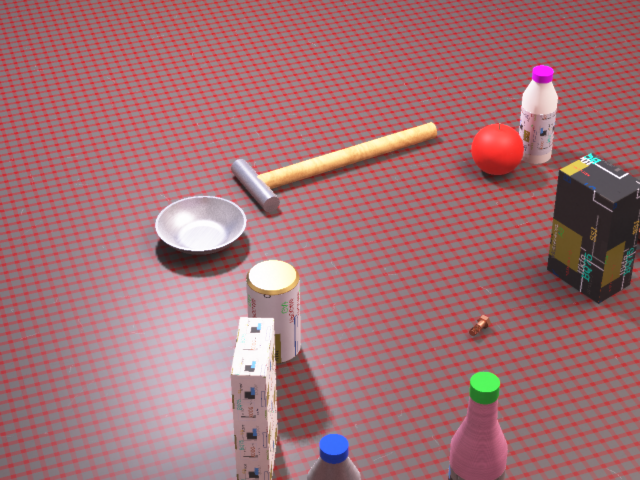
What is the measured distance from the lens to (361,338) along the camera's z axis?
1.804 meters

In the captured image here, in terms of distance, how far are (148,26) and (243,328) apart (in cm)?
105.7

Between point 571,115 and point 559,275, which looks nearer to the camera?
point 559,275

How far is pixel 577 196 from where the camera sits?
1.803m

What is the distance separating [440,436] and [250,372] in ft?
0.969

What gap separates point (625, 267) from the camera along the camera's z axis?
6.082ft

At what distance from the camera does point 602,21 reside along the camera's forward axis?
2.469 metres

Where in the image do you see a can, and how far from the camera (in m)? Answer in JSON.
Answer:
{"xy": [277, 303], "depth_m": 1.700}

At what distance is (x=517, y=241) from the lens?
1965 millimetres

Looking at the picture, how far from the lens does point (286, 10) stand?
250.7 centimetres

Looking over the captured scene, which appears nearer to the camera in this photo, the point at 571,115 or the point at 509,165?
the point at 509,165

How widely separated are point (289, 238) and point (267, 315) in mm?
278

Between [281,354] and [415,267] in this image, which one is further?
[415,267]

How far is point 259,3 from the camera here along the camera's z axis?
8.297 ft

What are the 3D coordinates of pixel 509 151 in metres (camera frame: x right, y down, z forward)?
(0.280, -0.131, 2.048)

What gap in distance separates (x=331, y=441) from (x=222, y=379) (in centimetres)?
34.5

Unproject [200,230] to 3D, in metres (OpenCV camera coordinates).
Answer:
(-0.171, -0.014, 1.982)

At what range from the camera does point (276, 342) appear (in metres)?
1.739
